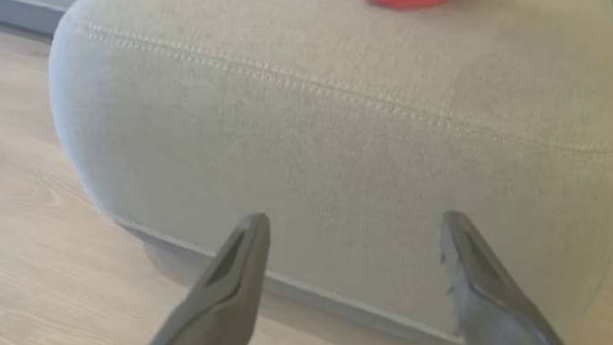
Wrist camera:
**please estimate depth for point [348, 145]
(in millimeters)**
335 millimeters

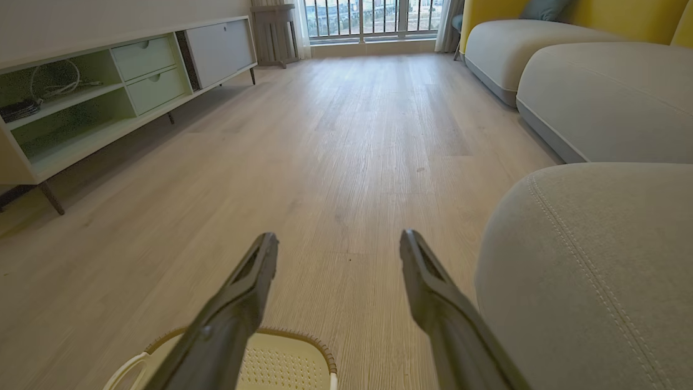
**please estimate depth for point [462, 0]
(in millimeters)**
3002 millimeters

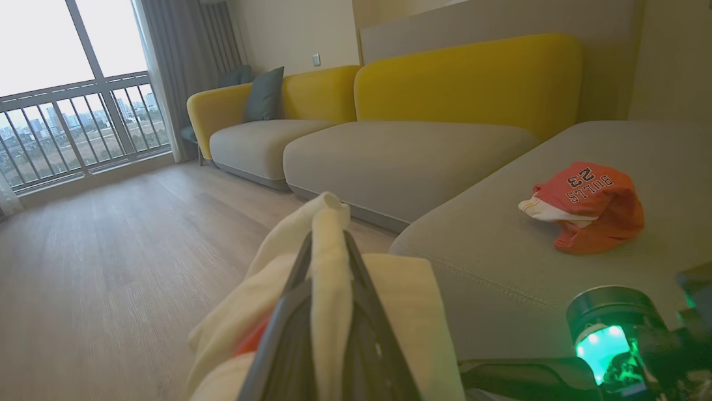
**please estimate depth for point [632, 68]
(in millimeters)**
1245 millimeters

